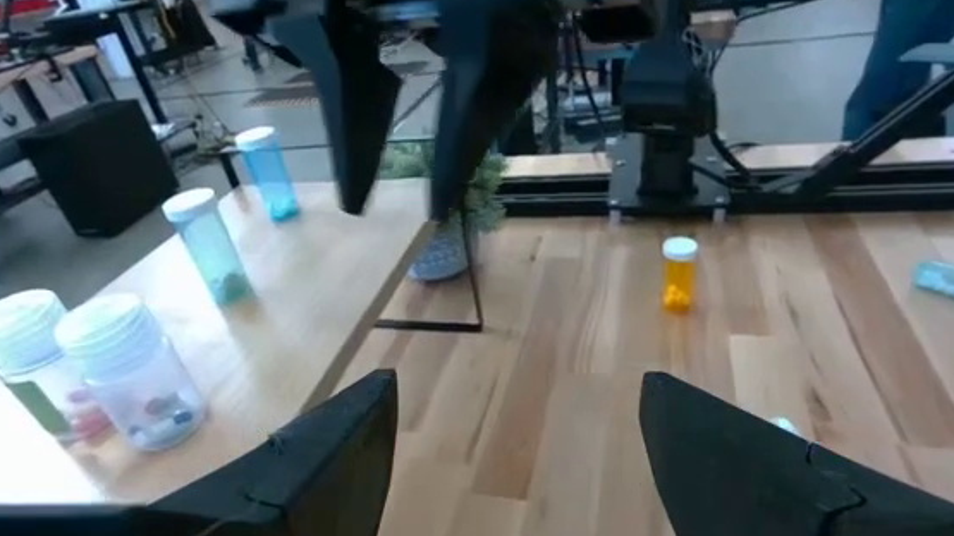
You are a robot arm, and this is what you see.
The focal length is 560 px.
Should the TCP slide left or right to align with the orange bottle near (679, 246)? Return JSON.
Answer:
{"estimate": "right"}
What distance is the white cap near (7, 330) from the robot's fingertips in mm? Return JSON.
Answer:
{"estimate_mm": 223}
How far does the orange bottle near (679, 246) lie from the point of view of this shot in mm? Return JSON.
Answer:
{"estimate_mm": 452}
